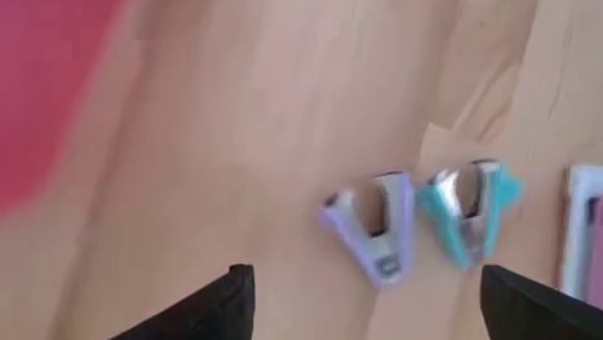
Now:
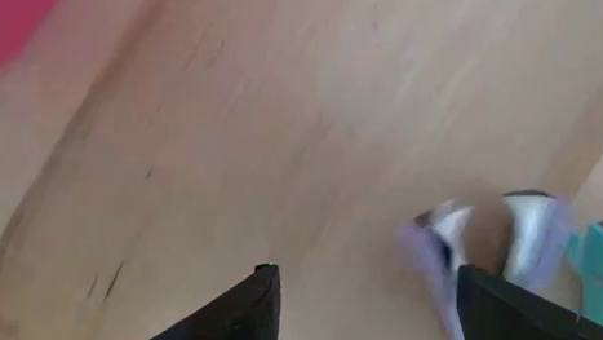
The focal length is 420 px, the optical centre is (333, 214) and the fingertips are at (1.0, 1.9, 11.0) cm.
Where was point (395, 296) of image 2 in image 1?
[326, 253]
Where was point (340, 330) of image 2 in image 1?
[298, 284]
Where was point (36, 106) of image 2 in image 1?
[67, 208]
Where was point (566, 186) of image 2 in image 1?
[407, 163]
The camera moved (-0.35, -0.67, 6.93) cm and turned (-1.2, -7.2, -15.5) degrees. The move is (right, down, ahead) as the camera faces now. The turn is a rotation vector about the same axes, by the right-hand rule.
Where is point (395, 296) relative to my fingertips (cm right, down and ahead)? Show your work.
In image 1: (326, 253)
Lens distortion: small
With the camera's turn undone = (326, 253) rotated by (1.2, 7.2, 15.5) degrees = (369, 248)
Shift in y = 248 − 296 = -48 px
Pixels from centre = 248 − 214 = 34 px
Depth = (focal length × move down − pixels from centre × move ahead) ÷ shift = (420 × (-0.67) − 34 × 6.93) ÷ (-48) = (-281.4 − 235.62) ÷ (-48) = -517.02 ÷ (-48) = 10.8 cm
Right of the camera = (x − centre x) × depth ÷ focal length = (395 − 333) × 10.8 ÷ 420 = 1.6 cm
Down from the camera = (y − centre y) × depth ÷ focal length = (296 − 214) × 10.8 ÷ 420 = 2.1 cm
From the fingertips = (right, down, depth) − fingertips = (1.6, 2.1, 10.8) − (1.0, 1.9, 11.0) = (0.6, 0.2, -0.2) cm
Between the fingers? yes
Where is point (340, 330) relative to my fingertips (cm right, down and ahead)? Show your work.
In image 1: (298, 284)
Lens distortion: small
With the camera's turn undone = (298, 284) rotated by (1.2, 7.2, 15.5) degrees = (334, 270)
Shift in y = 270 − 330 = -60 px
Pixels from centre = 270 − 214 = 56 px
Depth = (focal length × move down − pixels from centre × move ahead) ÷ shift = (420 × (-0.67) − 56 × 6.93) ÷ (-60) = (-281.4 − 388.08) ÷ (-60) = -669.48 ÷ (-60) = 11.2 cm
Right of the camera = (x − centre x) × depth ÷ focal length = (340 − 333) × 11.2 ÷ 420 = 0.2 cm
Down from the camera = (y − centre y) × depth ÷ focal length = (330 − 214) × 11.2 ÷ 420 = 3.1 cm
From the fingertips = (right, down, depth) − fingertips = (0.2, 3.1, 11.2) − (1.0, 1.9, 11.0) = (-0.8, 1.2, 0.2) cm
Between the fingers? maybe
